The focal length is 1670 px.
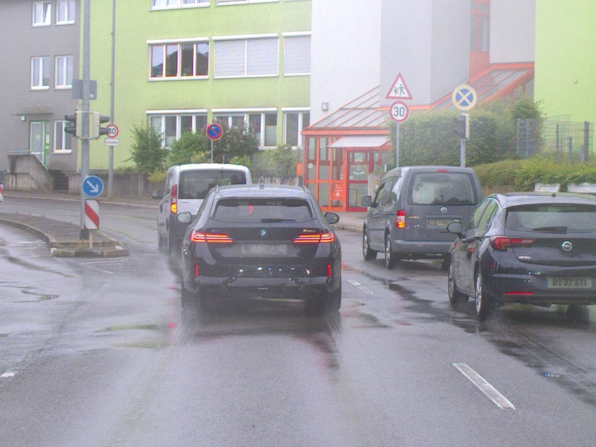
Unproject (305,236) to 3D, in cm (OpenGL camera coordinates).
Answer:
(8, -15, -1873)

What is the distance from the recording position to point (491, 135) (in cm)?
4768

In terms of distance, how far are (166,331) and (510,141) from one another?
100ft

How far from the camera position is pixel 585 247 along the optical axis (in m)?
17.7

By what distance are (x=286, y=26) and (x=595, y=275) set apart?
55850 millimetres

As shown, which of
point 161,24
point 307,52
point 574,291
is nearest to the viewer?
point 574,291

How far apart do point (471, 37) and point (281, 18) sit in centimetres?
1431

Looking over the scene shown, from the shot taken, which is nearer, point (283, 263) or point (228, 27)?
point (283, 263)

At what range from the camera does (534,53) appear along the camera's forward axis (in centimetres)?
6181

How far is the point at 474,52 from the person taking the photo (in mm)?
60534

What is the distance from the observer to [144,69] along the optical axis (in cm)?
7793

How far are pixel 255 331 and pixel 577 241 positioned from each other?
12.1 feet

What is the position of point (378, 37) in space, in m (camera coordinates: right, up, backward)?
(3.18, 7.36, -66.26)

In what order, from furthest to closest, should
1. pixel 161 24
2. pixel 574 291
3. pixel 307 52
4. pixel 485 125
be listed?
pixel 161 24, pixel 307 52, pixel 485 125, pixel 574 291

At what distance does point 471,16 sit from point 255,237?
141 feet

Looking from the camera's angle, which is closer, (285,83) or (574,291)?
(574,291)

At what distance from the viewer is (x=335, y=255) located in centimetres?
1870

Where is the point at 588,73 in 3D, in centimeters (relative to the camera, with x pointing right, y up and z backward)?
(1005, 515, -5738)

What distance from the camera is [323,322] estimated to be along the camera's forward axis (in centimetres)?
1875

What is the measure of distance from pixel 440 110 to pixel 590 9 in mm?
9932

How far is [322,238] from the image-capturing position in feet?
61.5

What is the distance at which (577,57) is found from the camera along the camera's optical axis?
57.7 metres

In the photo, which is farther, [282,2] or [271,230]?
[282,2]
